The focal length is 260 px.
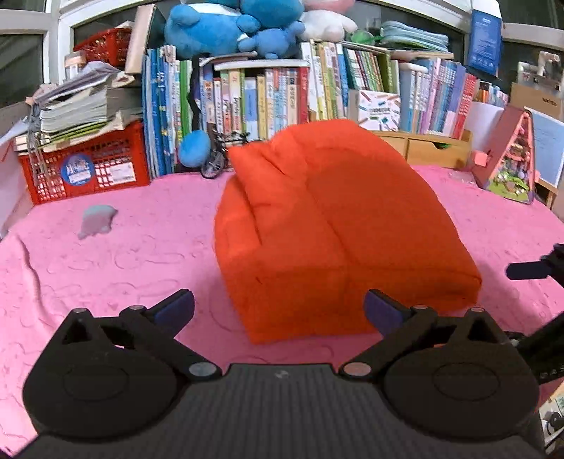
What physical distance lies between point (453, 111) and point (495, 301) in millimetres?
606

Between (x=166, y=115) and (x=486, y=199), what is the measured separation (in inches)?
28.55

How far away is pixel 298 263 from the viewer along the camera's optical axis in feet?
0.548

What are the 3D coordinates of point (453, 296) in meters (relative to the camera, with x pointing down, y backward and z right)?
(0.055, -0.179, 0.142)

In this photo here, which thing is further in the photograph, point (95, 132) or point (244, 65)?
point (244, 65)

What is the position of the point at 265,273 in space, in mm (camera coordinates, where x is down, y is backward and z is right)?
(29, -171, -11)

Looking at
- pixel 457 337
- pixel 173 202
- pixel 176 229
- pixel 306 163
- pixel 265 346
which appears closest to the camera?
pixel 457 337

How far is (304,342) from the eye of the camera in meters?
0.205

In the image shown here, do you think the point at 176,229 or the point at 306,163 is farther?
the point at 176,229

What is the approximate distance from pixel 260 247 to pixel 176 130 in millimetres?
427

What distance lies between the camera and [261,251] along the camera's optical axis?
0.182m

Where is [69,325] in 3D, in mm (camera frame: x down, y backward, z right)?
(34, -65, -74)

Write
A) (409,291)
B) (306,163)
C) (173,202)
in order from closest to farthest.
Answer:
(409,291) < (306,163) < (173,202)

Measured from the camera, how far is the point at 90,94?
0.356 m

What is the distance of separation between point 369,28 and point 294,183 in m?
0.711

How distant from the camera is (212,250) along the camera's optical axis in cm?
31.4

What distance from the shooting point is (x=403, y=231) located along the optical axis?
18.5 cm

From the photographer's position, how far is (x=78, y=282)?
0.815ft

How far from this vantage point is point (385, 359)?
0.062 meters

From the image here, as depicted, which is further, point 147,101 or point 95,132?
point 147,101

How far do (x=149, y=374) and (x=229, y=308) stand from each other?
0.619 ft

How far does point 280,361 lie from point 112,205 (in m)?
0.428

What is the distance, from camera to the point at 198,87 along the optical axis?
472 mm
